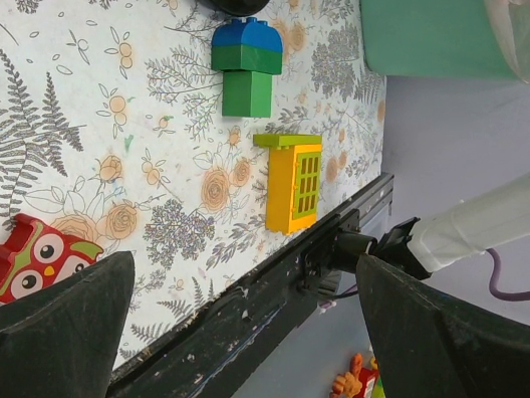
The blue-and-green block at (247,88) appears at a camera distance of 33.6 cm.
The width of the blue-and-green block at (247,88) is 4.3 cm.
